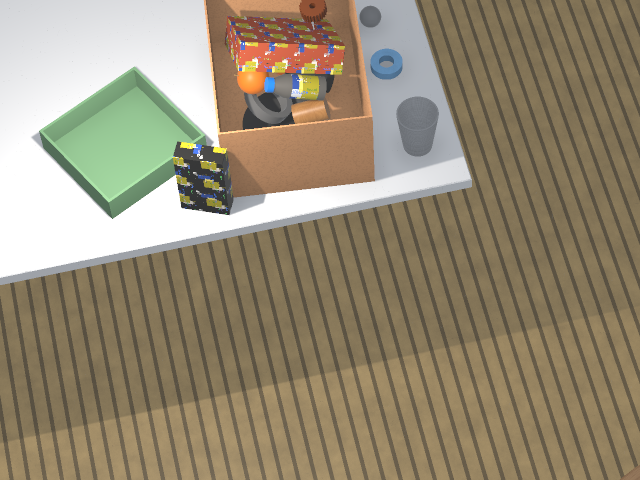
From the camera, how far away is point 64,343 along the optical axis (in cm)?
489.6

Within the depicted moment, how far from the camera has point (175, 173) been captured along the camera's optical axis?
4200 mm

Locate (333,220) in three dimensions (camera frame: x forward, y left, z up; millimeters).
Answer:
(5048, -32, 46)

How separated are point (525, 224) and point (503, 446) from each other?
0.586 m

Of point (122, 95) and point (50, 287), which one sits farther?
point (50, 287)

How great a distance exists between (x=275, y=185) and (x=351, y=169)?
0.156 m

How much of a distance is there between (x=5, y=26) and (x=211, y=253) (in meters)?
0.776

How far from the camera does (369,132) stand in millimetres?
4177

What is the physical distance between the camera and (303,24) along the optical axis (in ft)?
14.325

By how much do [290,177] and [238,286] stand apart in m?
0.735

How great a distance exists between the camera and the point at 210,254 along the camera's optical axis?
501.1 cm

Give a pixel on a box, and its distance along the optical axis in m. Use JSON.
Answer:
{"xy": [284, 45], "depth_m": 4.239}

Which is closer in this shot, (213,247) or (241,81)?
(241,81)

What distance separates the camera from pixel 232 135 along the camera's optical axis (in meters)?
4.135

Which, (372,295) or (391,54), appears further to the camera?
(372,295)

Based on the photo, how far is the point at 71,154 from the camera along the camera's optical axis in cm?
438.3

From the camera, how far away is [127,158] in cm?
437.1

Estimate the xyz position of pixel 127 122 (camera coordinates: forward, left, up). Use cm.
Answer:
(442.1, 39.7, 24.2)
